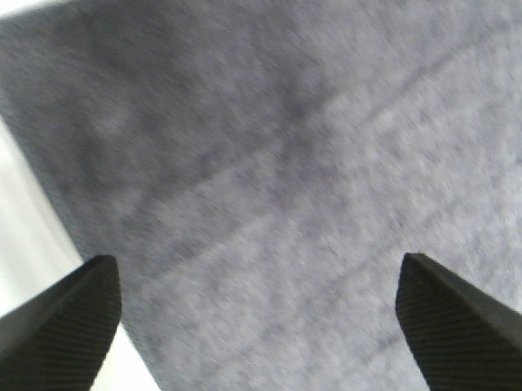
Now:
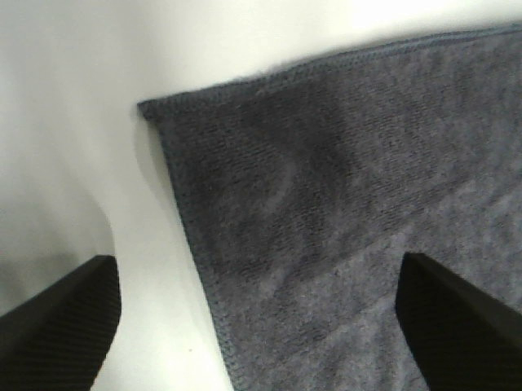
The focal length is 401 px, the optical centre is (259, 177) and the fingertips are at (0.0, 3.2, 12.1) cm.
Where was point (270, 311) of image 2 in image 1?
[134, 231]
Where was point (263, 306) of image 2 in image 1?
[124, 227]
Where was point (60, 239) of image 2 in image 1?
out of view
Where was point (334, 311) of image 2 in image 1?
[206, 230]
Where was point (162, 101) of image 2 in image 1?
out of view
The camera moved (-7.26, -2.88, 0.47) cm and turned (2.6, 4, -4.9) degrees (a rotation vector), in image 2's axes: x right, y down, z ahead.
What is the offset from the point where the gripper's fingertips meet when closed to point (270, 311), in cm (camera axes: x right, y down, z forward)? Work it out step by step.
Same point in image 1: (134, 231)
Lens distortion: small
Without the rotation = (134, 231) rotated by (-2.6, -4, 4.9) degrees = (96, 239)
Parallax in x = 96 - 270 = -174 px
Pixels from centre = 96 - 259 = -163 px
Depth = (focal length * move right - pixels from centre * move ahead) / parallax = (401 * (-7.26) - (-163) * 0.47) / (-174) = (-2911.26 - (-76.61)) / (-174) = -2834.65 / (-174) = 16.3 cm
Right of the camera = (x - centre x) * depth / focal length = (270 - 259) * 16.3 / 401 = 0.4 cm
Down from the camera = (y - centre y) * depth / focal length = (311 - 177) * 16.3 / 401 = 5.4 cm
From the fingertips = (right, down, depth) - fingertips = (0.4, 5.4, 16.3) - (0.0, 3.2, 12.1) = (0.4, 2.2, 4.2) cm
Between the fingers? no
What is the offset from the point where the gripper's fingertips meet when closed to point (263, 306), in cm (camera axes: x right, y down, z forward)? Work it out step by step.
Same point in image 1: (124, 227)
Lens distortion: small
Without the rotation = (124, 227) rotated by (-2.6, -4, 4.9) degrees = (86, 234)
Parallax in x = 86 - 263 = -177 px
Pixels from centre = 86 - 259 = -173 px
Depth = (focal length * move right - pixels from centre * move ahead) / parallax = (401 * (-7.26) - (-173) * 0.47) / (-177) = (-2911.26 - (-81.31)) / (-177) = -2829.95 / (-177) = 16.0 cm
Right of the camera = (x - centre x) * depth / focal length = (263 - 259) * 16.0 / 401 = 0.2 cm
Down from the camera = (y - centre y) * depth / focal length = (306 - 177) * 16.0 / 401 = 5.1 cm
From the fingertips = (right, down, depth) - fingertips = (0.2, 5.1, 16.0) - (0.0, 3.2, 12.1) = (0.2, 1.9, 3.9) cm
Between the fingers? no
